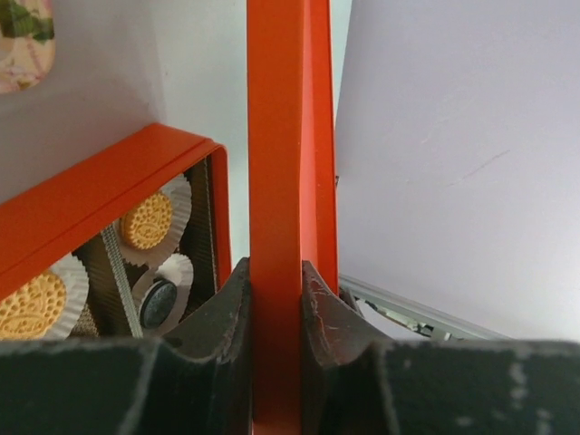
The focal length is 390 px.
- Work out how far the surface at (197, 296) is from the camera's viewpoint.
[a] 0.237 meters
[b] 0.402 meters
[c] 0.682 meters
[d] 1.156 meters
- b
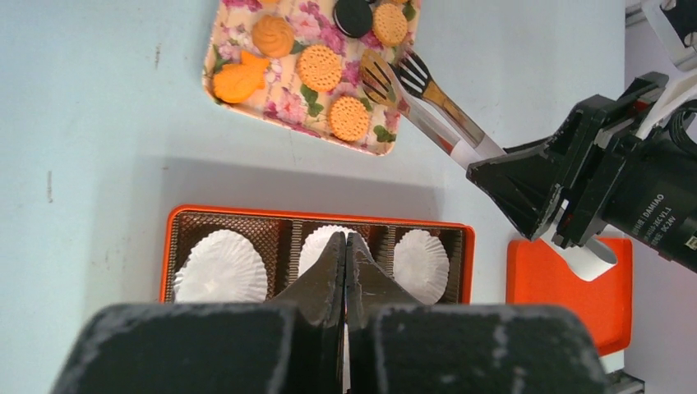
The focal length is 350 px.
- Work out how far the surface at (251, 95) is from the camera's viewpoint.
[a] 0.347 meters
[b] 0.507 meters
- a
